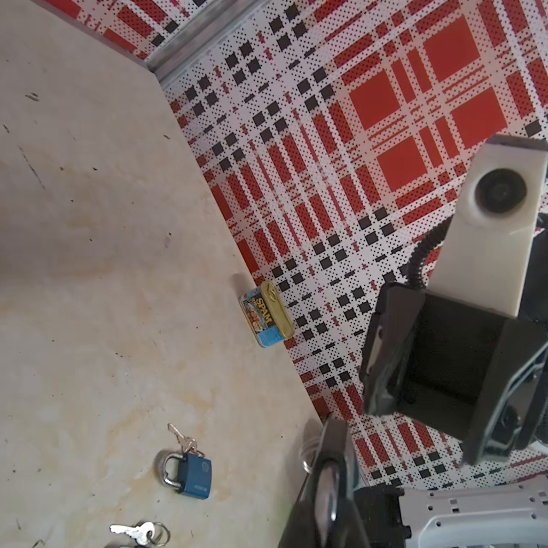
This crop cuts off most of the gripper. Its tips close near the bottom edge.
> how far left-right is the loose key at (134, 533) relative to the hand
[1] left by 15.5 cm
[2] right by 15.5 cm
1
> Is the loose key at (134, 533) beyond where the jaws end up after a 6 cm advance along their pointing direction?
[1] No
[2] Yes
2
